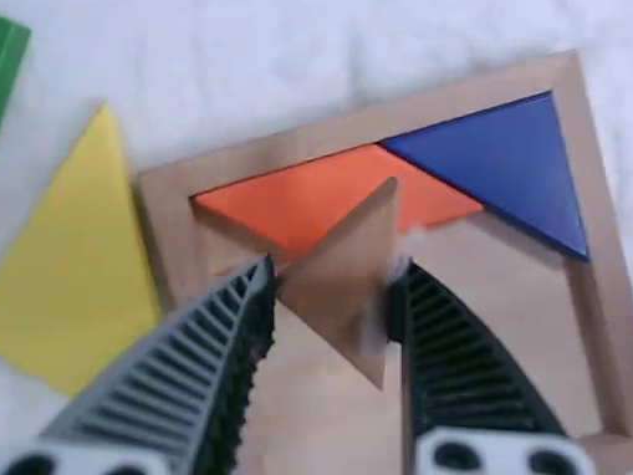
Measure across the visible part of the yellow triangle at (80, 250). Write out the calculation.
Real size ≈ 3.6 cm
Edges: (29, 218), (155, 298)
Apparent size = sqrt((155 - 29)^2 + (298 - 218)^2) = 149 px
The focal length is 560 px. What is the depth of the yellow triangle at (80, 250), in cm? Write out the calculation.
Depth = focal length * real size / apparent size = 560 * 3.6 / 149 = 13.5 cm
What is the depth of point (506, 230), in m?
0.15
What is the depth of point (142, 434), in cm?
8.3
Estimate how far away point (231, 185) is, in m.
0.14
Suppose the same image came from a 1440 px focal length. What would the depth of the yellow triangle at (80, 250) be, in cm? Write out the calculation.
Depth = focal length * real size / apparent size = 1440 * 3.6 / 149 = 34.8 cm
